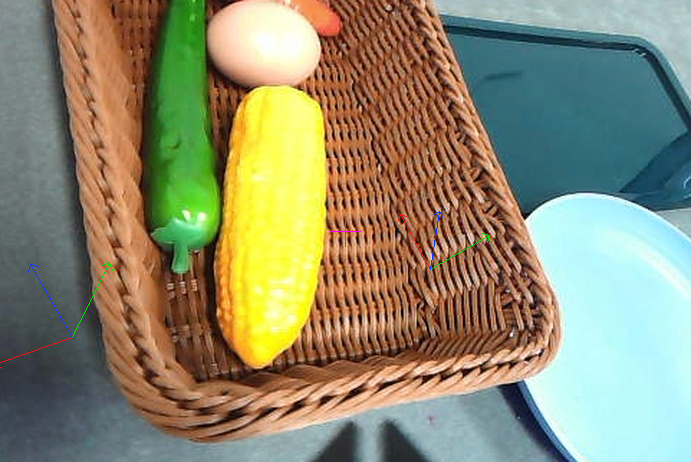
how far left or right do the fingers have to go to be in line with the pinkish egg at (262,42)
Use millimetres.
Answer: left: 56 mm
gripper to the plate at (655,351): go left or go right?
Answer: right
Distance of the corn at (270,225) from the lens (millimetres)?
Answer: 277 mm
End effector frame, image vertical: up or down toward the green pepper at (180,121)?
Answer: up
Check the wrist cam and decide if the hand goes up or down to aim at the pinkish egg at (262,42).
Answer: up
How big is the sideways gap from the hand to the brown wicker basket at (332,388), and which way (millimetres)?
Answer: left: 15 mm
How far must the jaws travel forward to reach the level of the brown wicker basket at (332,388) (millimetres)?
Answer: 106 mm
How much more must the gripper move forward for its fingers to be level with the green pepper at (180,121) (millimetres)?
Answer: 198 mm
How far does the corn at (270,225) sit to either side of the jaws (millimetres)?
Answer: left: 44 mm
